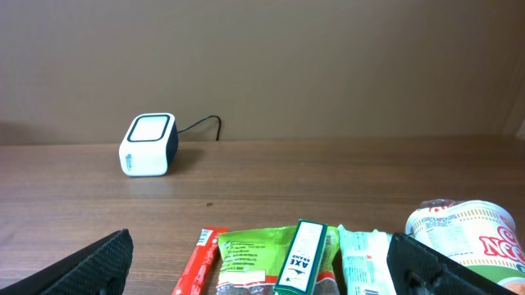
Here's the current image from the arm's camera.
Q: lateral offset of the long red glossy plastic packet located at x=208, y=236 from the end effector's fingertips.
Around 0.067 m to the left.

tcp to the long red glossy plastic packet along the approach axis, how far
About 0.191 m along the axis.

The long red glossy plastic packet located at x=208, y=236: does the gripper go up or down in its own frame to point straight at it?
Shift down.

